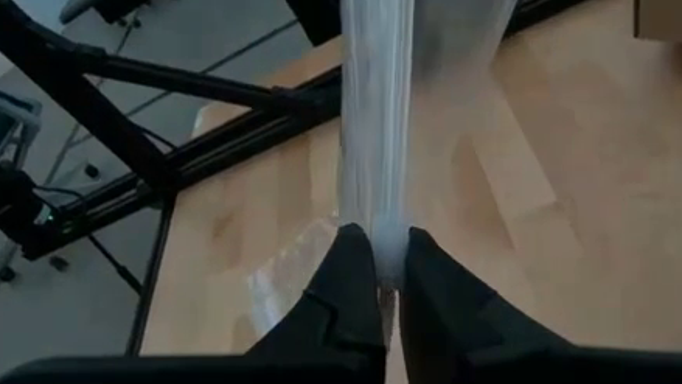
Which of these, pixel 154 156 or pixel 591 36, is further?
pixel 154 156

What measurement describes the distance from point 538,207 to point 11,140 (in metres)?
2.236

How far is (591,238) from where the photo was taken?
355mm

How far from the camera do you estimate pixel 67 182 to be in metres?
2.551

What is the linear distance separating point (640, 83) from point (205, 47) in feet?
9.425

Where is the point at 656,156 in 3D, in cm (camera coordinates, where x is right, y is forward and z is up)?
(23.0, 36.9, 2.6)

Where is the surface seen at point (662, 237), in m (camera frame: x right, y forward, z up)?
(0.210, 0.333, -0.029)

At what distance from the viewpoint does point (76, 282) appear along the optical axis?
6.380 ft

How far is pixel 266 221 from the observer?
0.538 metres

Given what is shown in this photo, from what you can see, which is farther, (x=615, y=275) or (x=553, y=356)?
(x=615, y=275)

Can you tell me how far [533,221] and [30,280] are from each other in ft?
7.600

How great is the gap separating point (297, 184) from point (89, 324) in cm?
152.1

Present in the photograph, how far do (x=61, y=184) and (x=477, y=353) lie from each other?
2.909m

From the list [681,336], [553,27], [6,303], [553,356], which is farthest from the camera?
[6,303]

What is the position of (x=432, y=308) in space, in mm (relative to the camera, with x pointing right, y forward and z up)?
(13, 71, -16)

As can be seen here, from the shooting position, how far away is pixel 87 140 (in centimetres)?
283.1

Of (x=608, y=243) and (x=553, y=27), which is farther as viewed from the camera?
(x=553, y=27)

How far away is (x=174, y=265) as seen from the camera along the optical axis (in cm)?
56.9

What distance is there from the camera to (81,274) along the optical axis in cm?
196.3

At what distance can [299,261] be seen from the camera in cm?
47.7

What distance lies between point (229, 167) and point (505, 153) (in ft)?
1.151

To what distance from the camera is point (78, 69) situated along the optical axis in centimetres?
53.4

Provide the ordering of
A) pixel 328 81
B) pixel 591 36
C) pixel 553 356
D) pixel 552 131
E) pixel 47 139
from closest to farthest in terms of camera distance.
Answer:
1. pixel 553 356
2. pixel 552 131
3. pixel 591 36
4. pixel 328 81
5. pixel 47 139
